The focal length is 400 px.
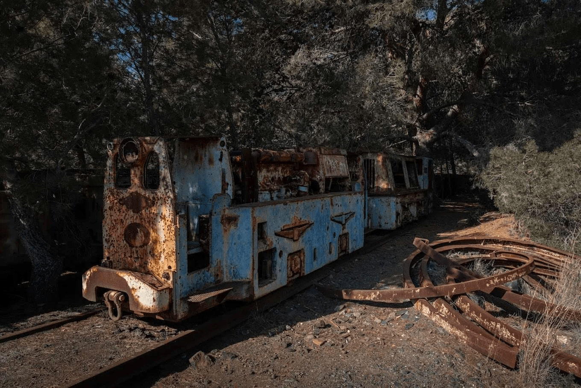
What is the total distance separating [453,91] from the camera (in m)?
15.2

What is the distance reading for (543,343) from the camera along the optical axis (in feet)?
12.1

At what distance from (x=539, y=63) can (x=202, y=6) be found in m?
10.3

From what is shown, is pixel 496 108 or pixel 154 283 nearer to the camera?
pixel 154 283

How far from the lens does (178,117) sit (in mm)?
8586

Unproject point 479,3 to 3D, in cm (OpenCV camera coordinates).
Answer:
(549, -554, 1171)

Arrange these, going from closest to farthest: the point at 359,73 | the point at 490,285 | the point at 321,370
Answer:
1. the point at 321,370
2. the point at 490,285
3. the point at 359,73

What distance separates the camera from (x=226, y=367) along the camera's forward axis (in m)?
3.82

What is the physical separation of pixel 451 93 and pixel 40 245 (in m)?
14.4

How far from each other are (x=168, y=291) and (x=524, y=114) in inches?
500

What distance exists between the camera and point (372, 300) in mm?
5453

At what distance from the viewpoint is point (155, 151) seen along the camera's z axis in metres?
4.28

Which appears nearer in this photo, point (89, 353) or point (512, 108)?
point (89, 353)

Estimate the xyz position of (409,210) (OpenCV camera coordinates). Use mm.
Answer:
(3442, 482, 11648)

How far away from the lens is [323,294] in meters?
5.90

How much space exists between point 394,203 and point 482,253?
2.86 m

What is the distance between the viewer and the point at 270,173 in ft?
20.2

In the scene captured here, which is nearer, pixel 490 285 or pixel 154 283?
pixel 154 283

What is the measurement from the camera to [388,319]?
5074 millimetres

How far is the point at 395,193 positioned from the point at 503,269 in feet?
11.6

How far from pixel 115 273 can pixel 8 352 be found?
1.28 m

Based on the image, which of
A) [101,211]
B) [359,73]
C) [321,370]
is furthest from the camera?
[359,73]

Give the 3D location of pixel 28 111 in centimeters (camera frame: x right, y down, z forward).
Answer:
(-384, -121, 590)
